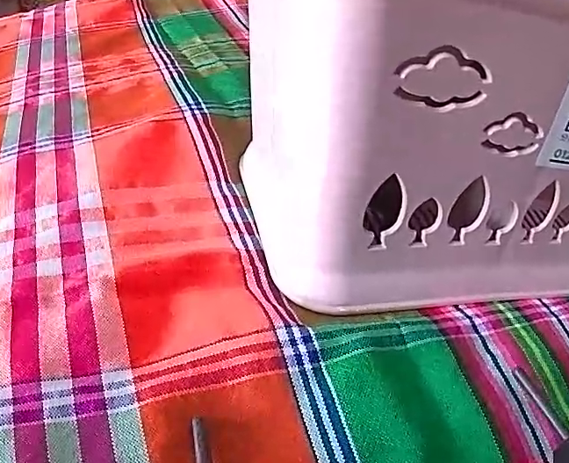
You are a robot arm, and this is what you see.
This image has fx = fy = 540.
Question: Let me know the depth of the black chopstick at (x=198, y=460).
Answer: 122 mm

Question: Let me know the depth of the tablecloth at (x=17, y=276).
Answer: 166 mm

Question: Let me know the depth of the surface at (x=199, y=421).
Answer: 132 mm

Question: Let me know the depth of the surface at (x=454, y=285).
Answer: 177 mm

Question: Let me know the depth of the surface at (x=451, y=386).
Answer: 149 mm

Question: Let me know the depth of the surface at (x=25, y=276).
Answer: 166 mm

